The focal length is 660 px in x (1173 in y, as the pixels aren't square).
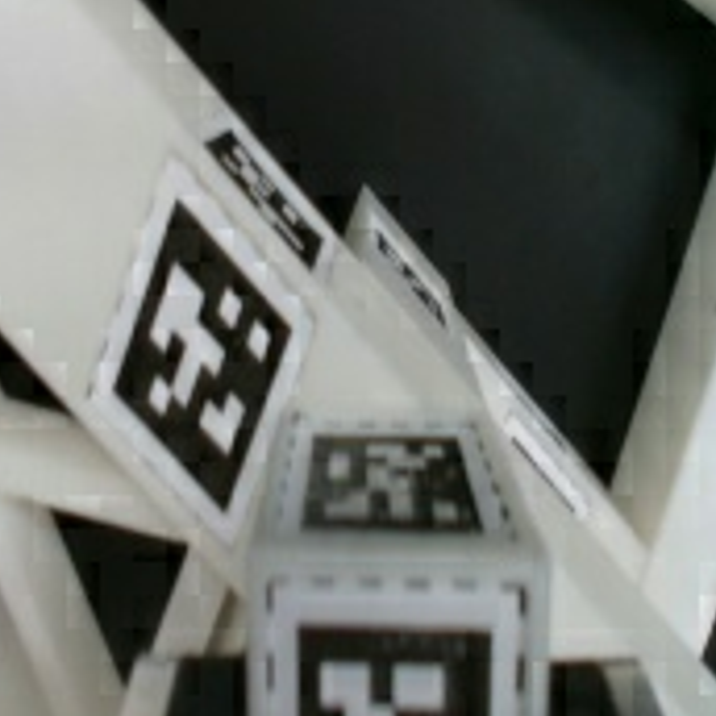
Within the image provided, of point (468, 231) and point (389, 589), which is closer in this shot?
point (389, 589)

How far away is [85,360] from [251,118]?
0.319 ft

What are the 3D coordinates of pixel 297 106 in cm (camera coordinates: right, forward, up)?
(-1.7, 18.9, 4.1)

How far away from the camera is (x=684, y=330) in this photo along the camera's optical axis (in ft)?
0.60

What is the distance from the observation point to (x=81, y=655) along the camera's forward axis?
12.5cm

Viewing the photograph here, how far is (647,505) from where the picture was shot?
7.12 inches

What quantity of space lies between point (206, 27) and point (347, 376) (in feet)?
0.36

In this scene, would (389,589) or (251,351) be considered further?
(251,351)

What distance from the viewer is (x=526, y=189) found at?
0.624ft

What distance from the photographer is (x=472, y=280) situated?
194 mm

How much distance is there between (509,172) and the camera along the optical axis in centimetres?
19.0

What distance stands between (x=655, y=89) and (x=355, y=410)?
12.7cm

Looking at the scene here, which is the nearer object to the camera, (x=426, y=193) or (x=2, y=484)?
(x=2, y=484)

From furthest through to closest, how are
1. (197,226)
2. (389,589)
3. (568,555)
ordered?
(568,555) > (197,226) > (389,589)

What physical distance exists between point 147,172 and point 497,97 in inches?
4.61

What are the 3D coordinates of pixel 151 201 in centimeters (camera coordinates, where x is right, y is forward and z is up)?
(-3.1, 9.8, 1.3)

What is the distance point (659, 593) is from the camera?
0.18 metres

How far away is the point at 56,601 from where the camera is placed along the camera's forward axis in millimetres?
123

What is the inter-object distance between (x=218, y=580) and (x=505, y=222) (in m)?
0.11

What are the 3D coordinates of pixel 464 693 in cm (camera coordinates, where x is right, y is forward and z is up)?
(1.0, 6.5, -1.9)

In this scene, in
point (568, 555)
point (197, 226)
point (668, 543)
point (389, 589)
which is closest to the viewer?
point (389, 589)

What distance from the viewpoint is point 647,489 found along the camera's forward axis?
18.2cm
